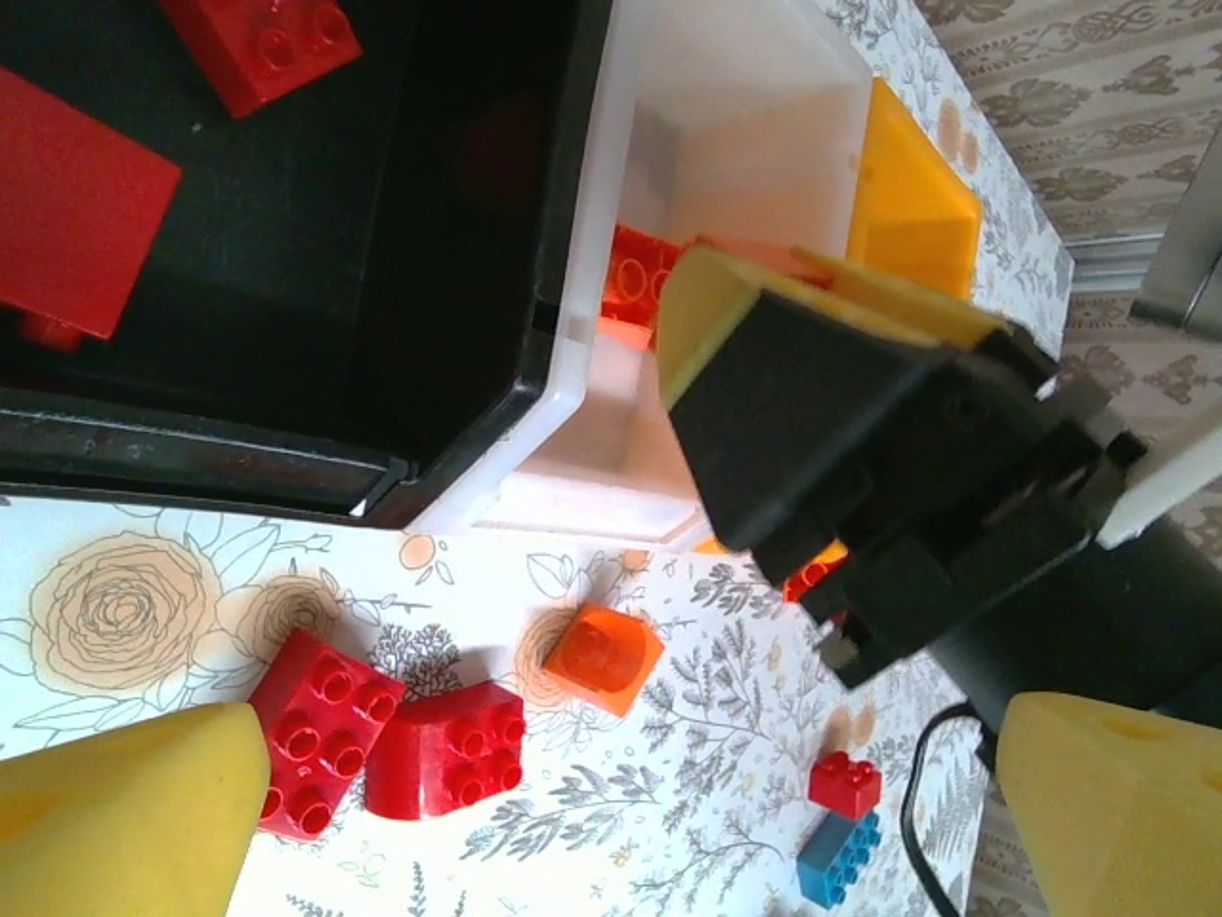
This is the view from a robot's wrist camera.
Q: For the orange lego near (608, 650) to end up at the blue lego near (833, 858), does it shift right or left?
A: right
Q: The orange lego near (608, 650) is the destination. Which way should the orange-yellow container near (913, 228) be pushed: left or right?
A: left
Q: Is the white container near (753, 90) positioned nearer to the camera than the blue lego near (833, 858), or farther away from it? Answer with closer or farther.
A: closer
